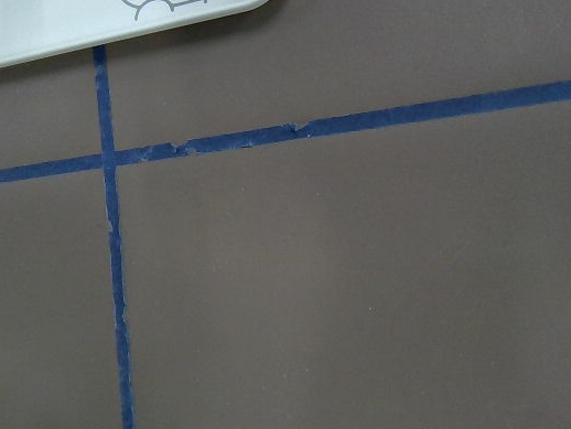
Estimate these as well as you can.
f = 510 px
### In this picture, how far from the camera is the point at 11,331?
367 millimeters

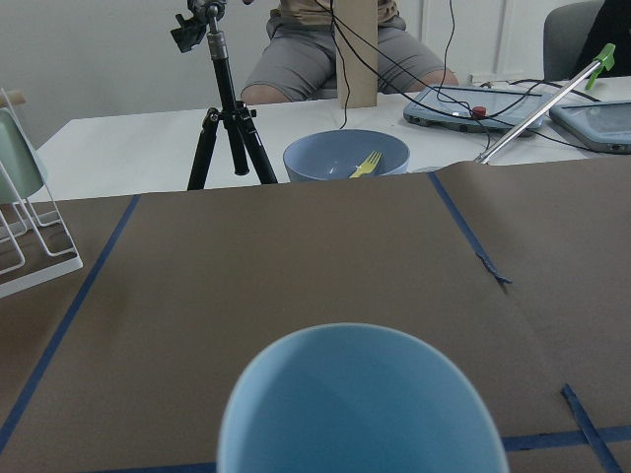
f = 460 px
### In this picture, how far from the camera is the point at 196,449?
307 millimeters

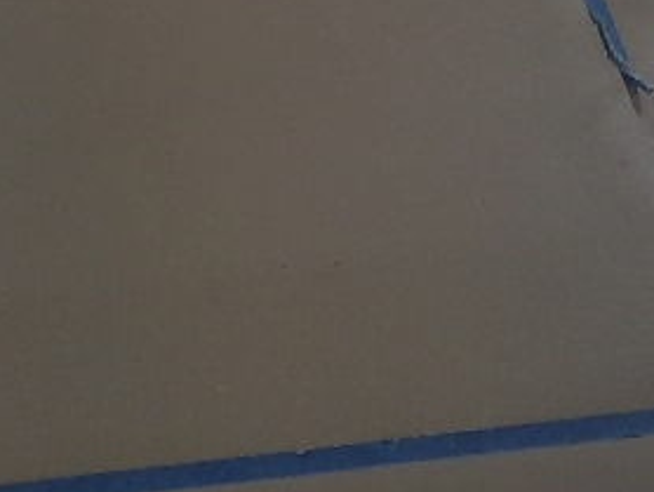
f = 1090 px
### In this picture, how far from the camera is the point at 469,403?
408 millimeters

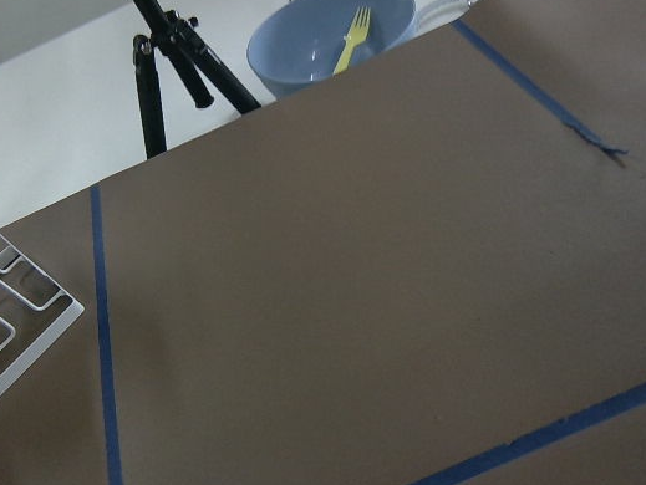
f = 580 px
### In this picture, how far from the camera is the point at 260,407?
374 millimeters

